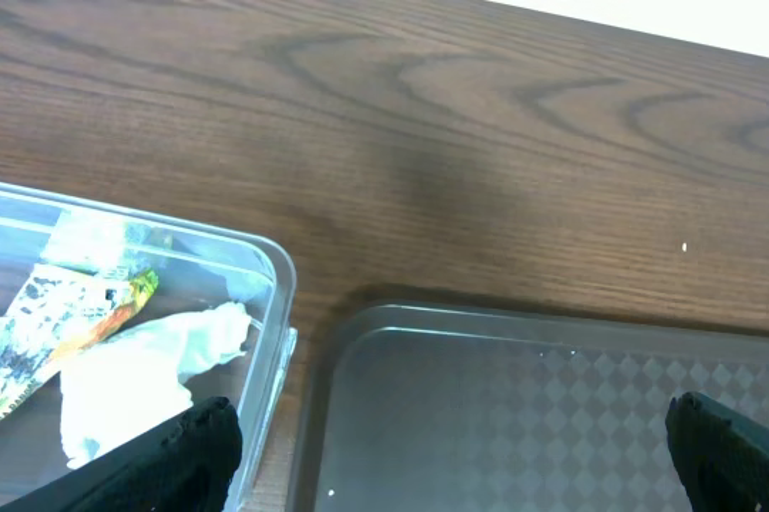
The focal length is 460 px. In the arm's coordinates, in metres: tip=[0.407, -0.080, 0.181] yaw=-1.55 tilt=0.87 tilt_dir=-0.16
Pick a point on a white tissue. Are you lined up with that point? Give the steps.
White tissue: pixel (126, 393)
Where the gripper would land if lowered straight down: (377, 437)
Gap right in the image ≈ -0.127 m
Gap up in the image ≈ 0.018 m
Image right, in the arm's axes = (cos(yaw), sin(yaw)) = (cos(-1.55), sin(-1.55)) = (0.021, -1.000)
Image up, in the arm's axes = (-sin(yaw), cos(yaw)) = (1.000, 0.021)
Move = gap right × image right + gap up × image up = -0.127 × (0.021, -1.000) + 0.018 × (1.000, 0.021) = (0.015, 0.127) m
New position = tip + move = (0.407, -0.080) + (0.015, 0.127) = (0.422, 0.047) m
Distance to move = √(0.015² + 0.127²) = 0.128 m
Lined up (within 0.02 m)? 0.128 ≥ 0.02, so no
